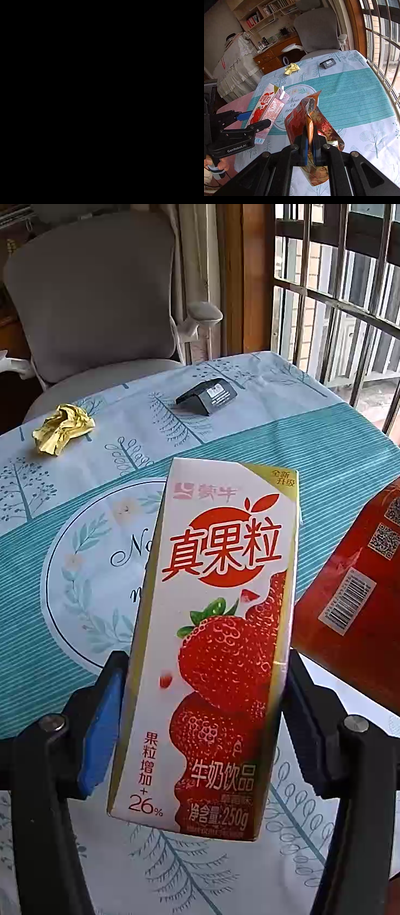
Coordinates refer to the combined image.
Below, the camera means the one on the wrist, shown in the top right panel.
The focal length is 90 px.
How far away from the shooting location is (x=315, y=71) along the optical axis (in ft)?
1.321

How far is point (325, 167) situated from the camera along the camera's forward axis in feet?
0.278

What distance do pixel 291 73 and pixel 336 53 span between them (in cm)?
26.8

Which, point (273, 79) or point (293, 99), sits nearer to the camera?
point (293, 99)

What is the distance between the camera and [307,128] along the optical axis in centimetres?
10.2

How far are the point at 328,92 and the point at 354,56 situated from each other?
10.26 inches

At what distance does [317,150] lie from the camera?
0.073m

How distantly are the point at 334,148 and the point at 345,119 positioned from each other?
0.179m

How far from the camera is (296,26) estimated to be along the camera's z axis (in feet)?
2.481

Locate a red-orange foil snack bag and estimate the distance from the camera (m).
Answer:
[324,124], 0.125 m

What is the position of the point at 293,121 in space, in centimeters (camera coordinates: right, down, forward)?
(-1.5, 3.8, 14.7)

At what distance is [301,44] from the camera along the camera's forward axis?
3.147 feet

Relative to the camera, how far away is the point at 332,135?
0.373 ft

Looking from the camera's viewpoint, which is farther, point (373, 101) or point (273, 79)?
point (273, 79)

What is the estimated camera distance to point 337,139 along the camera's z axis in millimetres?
108

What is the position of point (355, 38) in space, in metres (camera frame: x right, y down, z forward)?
(0.498, -0.592, 0.636)

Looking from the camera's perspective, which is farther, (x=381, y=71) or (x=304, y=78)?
(x=381, y=71)

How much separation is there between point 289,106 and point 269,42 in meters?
1.507
